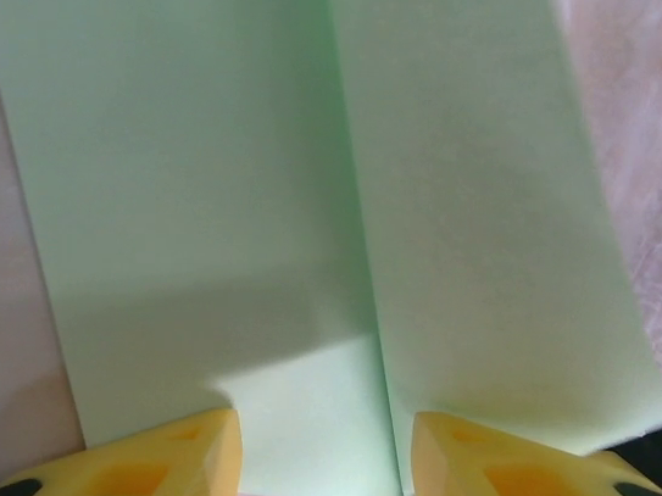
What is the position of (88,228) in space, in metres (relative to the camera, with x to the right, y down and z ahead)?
(-0.032, -0.003, 0.063)

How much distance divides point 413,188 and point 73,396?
2.72 inches

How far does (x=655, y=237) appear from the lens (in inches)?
9.72

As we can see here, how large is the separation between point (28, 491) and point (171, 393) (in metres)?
0.025

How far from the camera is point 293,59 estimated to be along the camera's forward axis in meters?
0.075

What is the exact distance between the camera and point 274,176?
80 millimetres

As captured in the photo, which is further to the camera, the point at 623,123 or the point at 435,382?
the point at 623,123

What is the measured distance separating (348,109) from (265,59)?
20mm

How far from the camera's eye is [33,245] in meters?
0.059

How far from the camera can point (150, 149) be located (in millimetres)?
65

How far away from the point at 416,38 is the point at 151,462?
0.082 meters

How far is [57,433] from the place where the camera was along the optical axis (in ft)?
0.226

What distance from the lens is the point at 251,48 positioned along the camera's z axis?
70mm

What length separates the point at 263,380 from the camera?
0.094 metres

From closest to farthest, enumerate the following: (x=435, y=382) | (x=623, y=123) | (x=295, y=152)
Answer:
(x=295, y=152) < (x=435, y=382) < (x=623, y=123)

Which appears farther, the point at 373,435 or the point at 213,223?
the point at 373,435

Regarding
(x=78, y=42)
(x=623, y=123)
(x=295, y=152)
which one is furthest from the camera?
(x=623, y=123)

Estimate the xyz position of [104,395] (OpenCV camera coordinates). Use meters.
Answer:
(-0.035, 0.023, 0.072)

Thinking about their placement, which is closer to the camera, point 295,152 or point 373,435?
point 295,152

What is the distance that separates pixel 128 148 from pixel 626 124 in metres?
0.175

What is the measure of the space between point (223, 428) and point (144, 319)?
24mm

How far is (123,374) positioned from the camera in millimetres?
73

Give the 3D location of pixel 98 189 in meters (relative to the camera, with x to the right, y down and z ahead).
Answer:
(-0.030, -0.008, 0.062)
